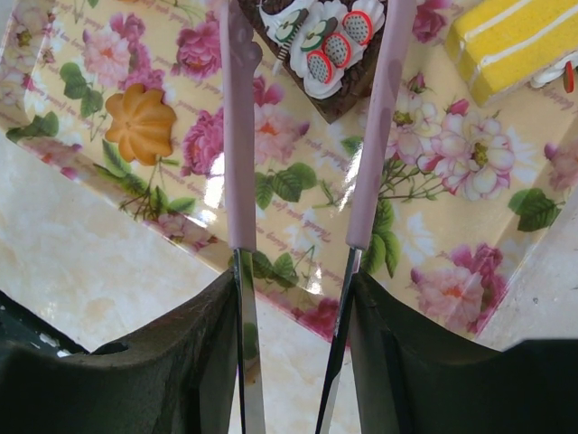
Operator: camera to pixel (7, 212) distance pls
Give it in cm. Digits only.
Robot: 26.4
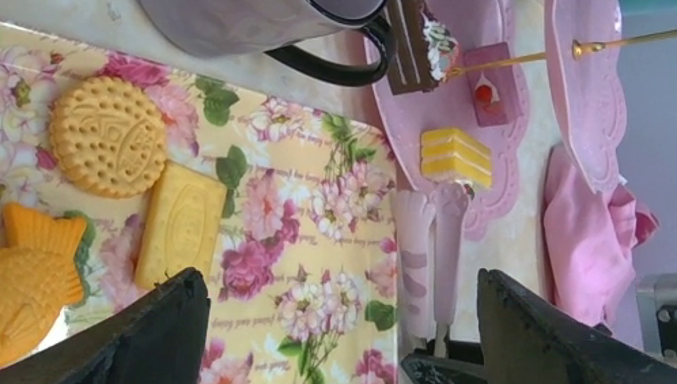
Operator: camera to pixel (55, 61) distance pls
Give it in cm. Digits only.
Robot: 22.2
